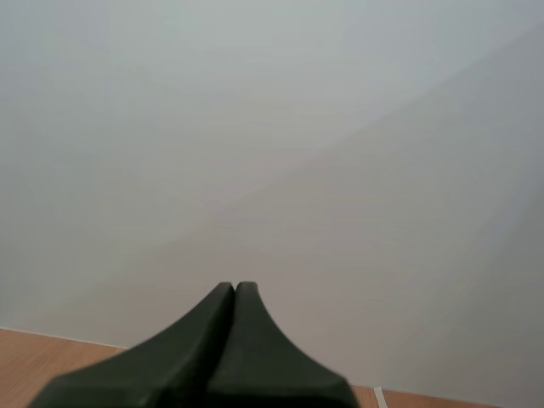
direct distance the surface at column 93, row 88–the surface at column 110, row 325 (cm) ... 35.3
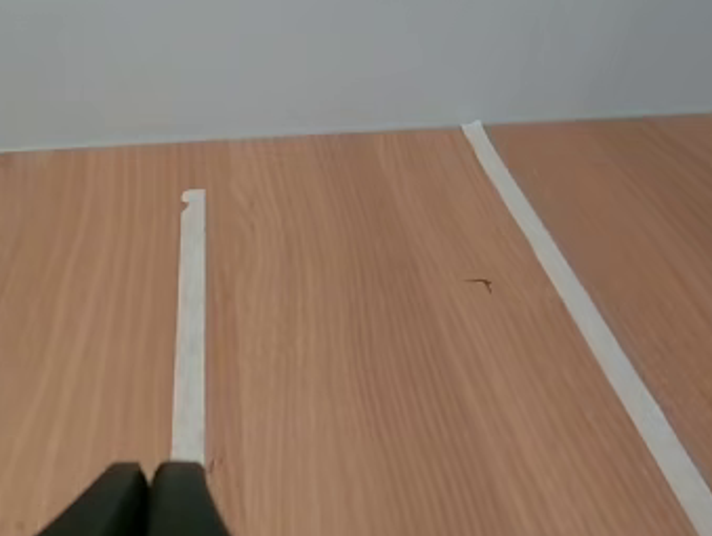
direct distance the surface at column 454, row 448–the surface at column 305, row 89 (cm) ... 24.8
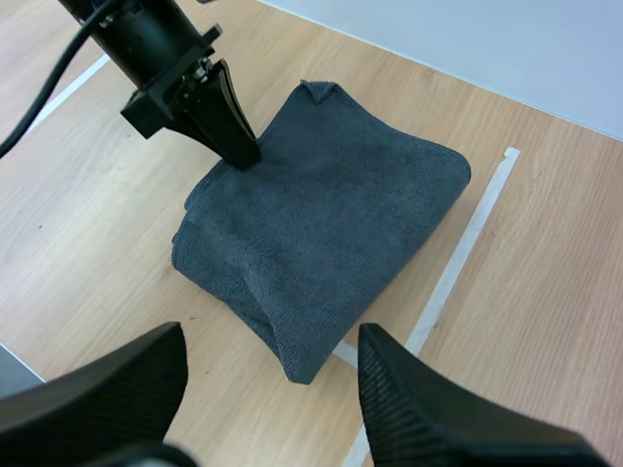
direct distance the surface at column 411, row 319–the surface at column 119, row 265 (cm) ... 25.2
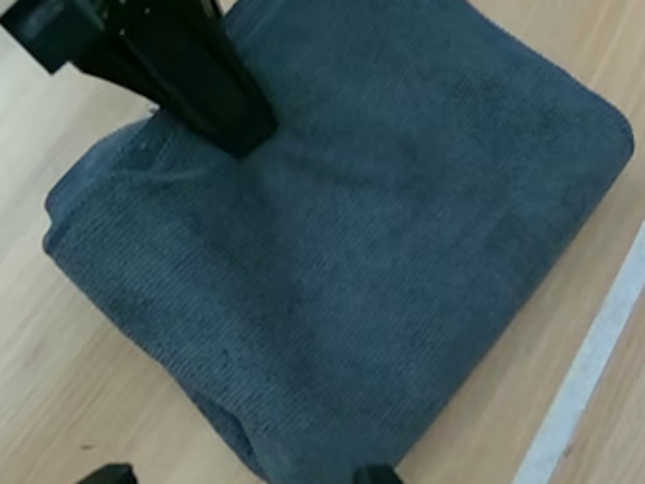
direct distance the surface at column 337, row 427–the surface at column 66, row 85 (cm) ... 23.2
